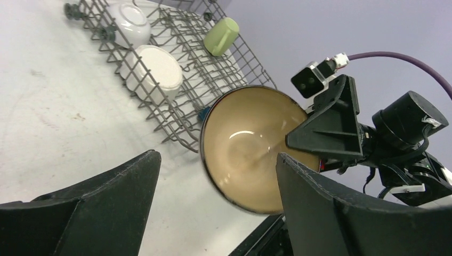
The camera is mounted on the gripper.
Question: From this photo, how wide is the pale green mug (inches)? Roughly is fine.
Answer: 3

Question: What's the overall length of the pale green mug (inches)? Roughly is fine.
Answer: 5

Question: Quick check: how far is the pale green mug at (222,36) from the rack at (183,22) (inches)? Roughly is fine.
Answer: 6

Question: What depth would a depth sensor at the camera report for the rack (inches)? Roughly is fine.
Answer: 29

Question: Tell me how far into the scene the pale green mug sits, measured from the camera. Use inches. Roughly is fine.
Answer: 27

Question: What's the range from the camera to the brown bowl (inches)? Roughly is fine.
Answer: 10

